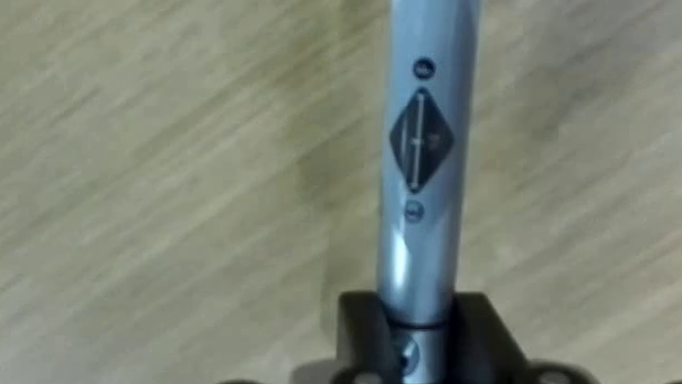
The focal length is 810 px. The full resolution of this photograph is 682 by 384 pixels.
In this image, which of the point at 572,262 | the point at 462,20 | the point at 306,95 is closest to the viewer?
the point at 462,20

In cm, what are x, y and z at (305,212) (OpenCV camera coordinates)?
(-0.9, 0.5, 20.5)

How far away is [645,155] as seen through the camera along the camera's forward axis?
8.38 inches

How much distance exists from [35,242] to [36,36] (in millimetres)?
51

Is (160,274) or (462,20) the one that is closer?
(462,20)

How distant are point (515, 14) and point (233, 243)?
0.087 metres

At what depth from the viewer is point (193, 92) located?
19.3 cm

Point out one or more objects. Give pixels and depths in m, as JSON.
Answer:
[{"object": "marker", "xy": [428, 25], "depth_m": 0.141}]

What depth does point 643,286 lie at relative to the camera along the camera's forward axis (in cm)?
22.5

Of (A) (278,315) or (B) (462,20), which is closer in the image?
(B) (462,20)

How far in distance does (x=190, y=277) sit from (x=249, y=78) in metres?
0.054

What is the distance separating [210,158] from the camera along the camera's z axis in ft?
0.651

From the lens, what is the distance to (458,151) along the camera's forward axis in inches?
5.89

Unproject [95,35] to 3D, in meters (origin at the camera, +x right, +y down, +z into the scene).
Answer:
(-0.057, -0.036, 0.186)

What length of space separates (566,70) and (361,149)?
0.172ft

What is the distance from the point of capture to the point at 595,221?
217 mm

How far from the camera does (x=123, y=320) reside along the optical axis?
0.209 meters

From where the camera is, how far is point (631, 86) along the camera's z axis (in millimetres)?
207
